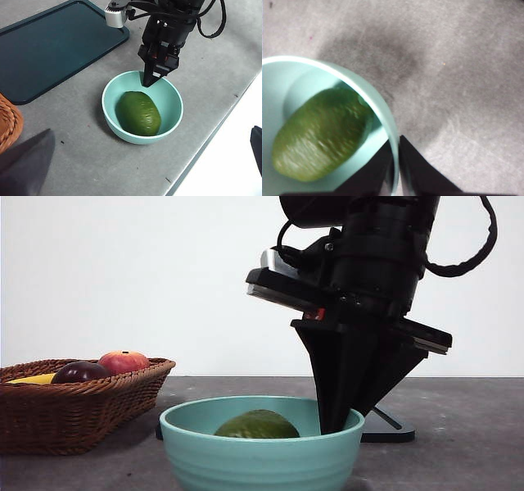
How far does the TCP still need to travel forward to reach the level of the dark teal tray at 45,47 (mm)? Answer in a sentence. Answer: The fingertips would draw even with the dark teal tray at 45,47 after a forward move of 363 millimetres.
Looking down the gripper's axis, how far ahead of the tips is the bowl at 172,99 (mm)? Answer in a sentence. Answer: Only counting the approach direction, the bowl at 172,99 is forward of the fingertip plane by 267 millimetres.
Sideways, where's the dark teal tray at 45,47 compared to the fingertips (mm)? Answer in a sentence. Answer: The side offset from the fingertips to the dark teal tray at 45,47 works out to 199 millimetres to the left.
